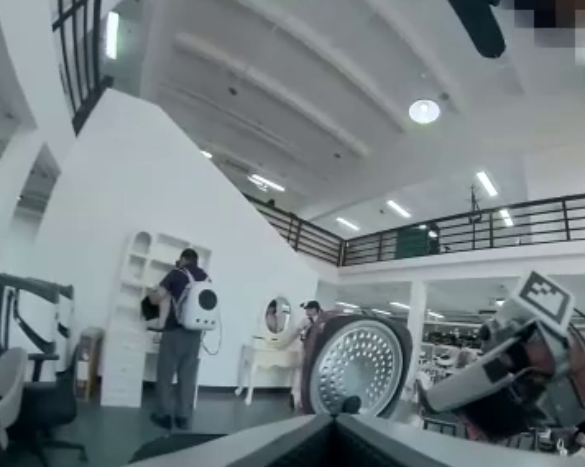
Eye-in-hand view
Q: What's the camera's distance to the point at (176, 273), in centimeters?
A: It's about 215.5 cm away.
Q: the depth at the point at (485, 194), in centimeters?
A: Looks like 566.1 cm.
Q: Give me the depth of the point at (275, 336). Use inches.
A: Close to 137.3 in.
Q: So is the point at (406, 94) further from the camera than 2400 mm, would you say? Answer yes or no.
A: yes
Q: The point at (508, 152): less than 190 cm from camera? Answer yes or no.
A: no
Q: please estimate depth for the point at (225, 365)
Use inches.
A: Somewhere near 119.6 in.
